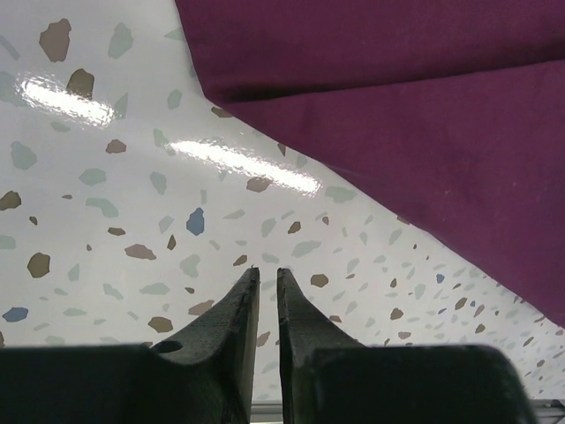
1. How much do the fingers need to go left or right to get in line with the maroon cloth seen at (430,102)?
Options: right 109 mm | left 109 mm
right 109 mm
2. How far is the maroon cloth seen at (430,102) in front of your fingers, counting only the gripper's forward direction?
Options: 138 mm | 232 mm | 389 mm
138 mm
